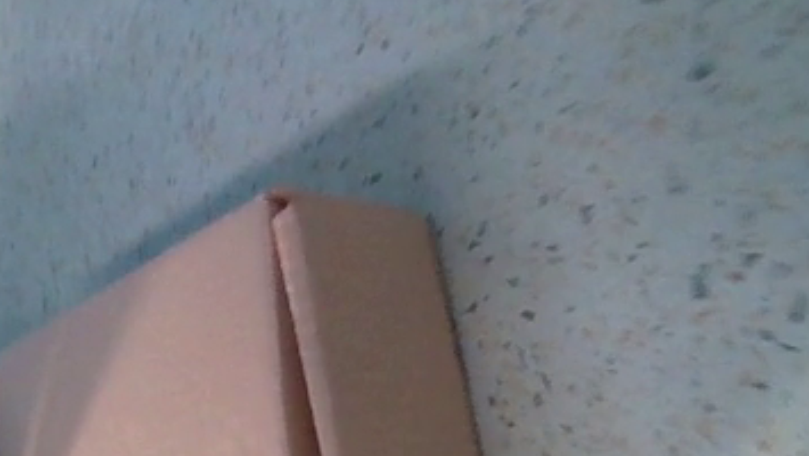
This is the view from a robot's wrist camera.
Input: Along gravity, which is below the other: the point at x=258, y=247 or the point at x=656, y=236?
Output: The point at x=656, y=236 is lower.
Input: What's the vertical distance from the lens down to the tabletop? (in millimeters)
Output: It's 151 mm up.
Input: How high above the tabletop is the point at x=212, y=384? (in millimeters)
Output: Its height is 45 mm.
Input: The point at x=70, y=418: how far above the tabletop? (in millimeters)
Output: It's 44 mm up.
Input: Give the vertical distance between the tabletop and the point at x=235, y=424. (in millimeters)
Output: Its height is 46 mm.
